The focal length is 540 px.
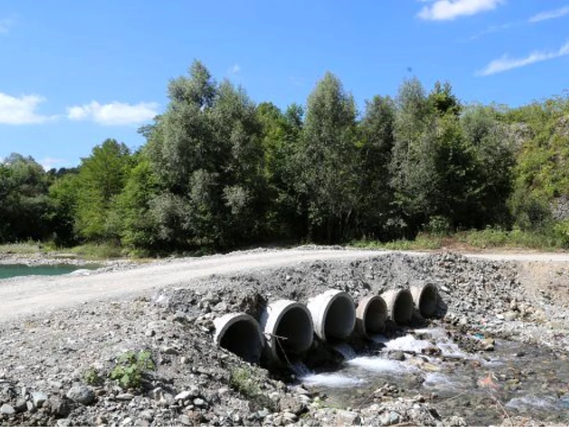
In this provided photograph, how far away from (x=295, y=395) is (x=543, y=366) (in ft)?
19.5

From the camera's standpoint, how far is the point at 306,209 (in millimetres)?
31507

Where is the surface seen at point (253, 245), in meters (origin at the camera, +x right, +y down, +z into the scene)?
(-1.84, 1.91, 32.25)

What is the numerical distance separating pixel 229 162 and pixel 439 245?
1330 centimetres

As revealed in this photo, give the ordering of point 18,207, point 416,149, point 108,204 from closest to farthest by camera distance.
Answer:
point 416,149 < point 108,204 < point 18,207

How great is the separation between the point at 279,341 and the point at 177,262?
766 cm

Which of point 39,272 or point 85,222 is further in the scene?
point 85,222

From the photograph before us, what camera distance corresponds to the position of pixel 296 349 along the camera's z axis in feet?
37.9

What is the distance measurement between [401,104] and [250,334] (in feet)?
75.1

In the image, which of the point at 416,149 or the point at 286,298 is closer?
the point at 286,298

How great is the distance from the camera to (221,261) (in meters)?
17.5

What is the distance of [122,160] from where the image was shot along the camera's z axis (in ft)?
155

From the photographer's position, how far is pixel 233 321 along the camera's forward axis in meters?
10.0

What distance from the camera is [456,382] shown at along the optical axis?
1040 cm

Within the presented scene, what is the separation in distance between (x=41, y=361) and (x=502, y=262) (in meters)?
16.0

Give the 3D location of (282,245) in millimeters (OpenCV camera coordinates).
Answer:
(-78, 1836, 31555)

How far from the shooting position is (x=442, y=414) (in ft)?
28.4

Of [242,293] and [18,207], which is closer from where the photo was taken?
[242,293]

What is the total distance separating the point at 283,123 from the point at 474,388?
3030 centimetres

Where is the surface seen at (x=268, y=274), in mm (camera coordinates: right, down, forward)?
(-398, 1536, 13622)

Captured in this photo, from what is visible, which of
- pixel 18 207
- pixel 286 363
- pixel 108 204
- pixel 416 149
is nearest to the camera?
pixel 286 363

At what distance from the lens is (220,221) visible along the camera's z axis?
102 ft

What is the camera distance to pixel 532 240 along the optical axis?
22.7m
